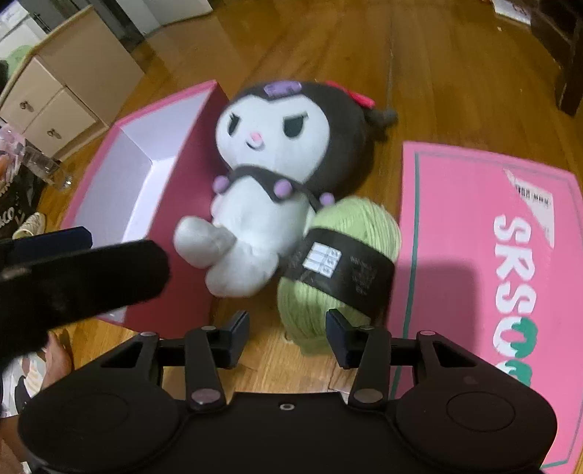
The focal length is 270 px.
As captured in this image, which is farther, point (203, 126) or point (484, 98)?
point (484, 98)

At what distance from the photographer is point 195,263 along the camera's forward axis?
19.9 centimetres

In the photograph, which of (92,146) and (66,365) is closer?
(66,365)

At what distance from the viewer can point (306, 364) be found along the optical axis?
0.717 ft

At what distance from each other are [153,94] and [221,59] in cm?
20.9

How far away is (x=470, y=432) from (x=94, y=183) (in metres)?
0.433

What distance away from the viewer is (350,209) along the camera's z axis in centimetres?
19.1

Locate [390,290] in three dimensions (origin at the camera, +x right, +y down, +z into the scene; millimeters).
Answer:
(71, 37, 184)

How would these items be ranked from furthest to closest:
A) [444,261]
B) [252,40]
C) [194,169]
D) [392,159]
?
1. [252,40]
2. [392,159]
3. [194,169]
4. [444,261]

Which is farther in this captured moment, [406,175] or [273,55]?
[273,55]

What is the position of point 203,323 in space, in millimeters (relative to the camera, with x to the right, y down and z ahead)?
(-87, 84, 251)

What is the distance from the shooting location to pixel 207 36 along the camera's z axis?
2.385ft

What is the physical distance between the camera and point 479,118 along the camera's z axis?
279mm

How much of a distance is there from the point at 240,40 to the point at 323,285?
28.66 inches

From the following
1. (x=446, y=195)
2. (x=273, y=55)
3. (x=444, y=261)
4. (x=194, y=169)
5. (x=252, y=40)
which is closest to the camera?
(x=444, y=261)

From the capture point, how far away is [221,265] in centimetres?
19.9

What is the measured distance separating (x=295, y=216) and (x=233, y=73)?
0.449m

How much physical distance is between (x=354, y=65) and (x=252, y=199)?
0.351 m

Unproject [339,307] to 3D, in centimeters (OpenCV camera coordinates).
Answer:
(3.0, 4.4, 16.8)

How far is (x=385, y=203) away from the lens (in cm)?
26.6

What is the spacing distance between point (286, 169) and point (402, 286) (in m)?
0.124

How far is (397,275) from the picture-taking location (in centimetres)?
18.1

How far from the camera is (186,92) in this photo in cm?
29.0
